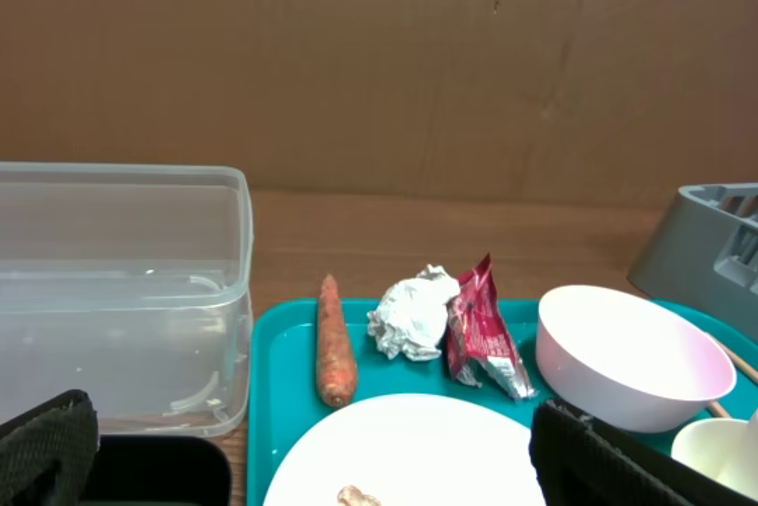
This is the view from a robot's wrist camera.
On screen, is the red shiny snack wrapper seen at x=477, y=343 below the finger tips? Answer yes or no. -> No.
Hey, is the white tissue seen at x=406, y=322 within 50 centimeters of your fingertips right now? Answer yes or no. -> Yes
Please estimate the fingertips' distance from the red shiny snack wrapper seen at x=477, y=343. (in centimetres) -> I estimate 27.0 centimeters.
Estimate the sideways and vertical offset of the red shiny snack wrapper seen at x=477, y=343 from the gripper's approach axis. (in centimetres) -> It's 12.0 centimeters right and 13.4 centimeters down in the gripper's frame.
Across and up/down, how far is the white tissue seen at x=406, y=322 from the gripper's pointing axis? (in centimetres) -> To center the white tissue seen at x=406, y=322 on the tool axis, the gripper moves 6.7 centimeters right and 12.0 centimeters down.
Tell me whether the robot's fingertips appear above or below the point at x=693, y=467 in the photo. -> In the photo, the robot's fingertips are above the point at x=693, y=467.
